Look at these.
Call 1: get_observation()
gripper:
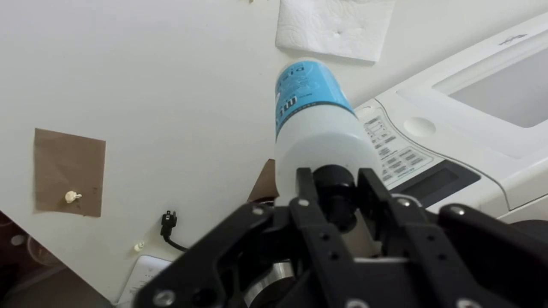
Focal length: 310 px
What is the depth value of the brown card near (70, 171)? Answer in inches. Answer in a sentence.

It's about 21.4 inches away.

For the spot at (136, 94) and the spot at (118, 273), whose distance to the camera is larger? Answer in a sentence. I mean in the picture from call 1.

The spot at (118, 273) is the farther one.

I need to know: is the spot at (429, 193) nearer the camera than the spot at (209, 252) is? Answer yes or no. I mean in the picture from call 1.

no

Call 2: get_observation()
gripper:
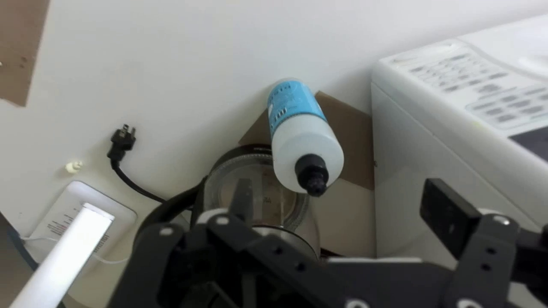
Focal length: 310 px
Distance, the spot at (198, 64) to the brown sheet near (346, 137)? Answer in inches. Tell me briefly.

Just about 8.9 inches.

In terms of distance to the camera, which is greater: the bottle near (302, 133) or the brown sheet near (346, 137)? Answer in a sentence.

The brown sheet is the farther one.

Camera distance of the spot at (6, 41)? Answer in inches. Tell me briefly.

14.4 inches or so.

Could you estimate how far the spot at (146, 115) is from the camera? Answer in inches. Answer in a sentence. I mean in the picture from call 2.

It's 16.6 inches away.

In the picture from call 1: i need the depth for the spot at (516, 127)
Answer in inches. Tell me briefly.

Maybe 13.1 inches.

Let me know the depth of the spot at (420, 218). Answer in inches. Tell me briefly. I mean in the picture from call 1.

4.5 inches.

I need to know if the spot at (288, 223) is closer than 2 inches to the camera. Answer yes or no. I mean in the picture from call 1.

no

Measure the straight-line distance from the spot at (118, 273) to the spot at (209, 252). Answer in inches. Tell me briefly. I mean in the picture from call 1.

26.7 inches or so.

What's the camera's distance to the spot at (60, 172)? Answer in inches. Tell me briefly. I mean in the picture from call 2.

About 18.0 inches from the camera.

